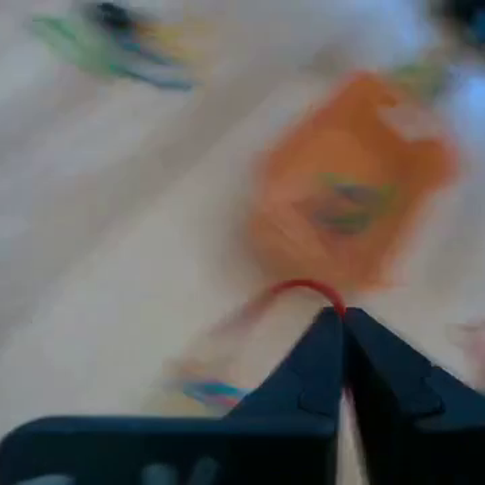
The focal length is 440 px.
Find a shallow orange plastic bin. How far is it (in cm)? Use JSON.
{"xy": [359, 166], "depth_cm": 45.0}
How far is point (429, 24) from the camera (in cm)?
59.8
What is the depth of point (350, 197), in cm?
43.1
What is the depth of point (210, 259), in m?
0.357
